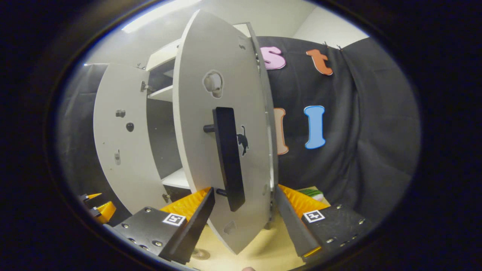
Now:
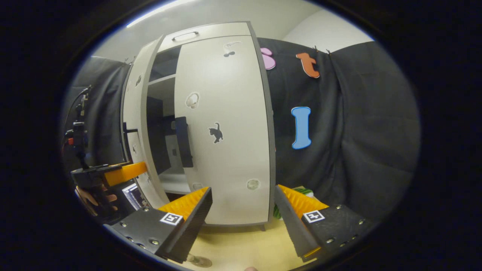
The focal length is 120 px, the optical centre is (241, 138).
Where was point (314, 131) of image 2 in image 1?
[329, 131]
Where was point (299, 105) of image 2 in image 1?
[313, 104]
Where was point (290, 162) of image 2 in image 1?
[302, 162]
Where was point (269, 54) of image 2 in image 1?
[278, 53]
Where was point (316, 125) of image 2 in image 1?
[330, 124]
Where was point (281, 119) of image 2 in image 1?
[293, 119]
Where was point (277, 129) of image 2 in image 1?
[290, 128]
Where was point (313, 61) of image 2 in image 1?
[325, 58]
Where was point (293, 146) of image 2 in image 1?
[306, 146]
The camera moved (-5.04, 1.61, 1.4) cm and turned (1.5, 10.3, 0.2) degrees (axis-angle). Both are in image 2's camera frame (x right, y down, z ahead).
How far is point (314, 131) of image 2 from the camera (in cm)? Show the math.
Same point in image 1: (329, 131)
Lens distortion: too large to triangulate
Depth by eye ≈ 69.1 cm
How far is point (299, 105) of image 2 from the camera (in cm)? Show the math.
Same point in image 1: (313, 104)
Lens distortion: too large to triangulate
Depth by eye ≈ 66.1 cm
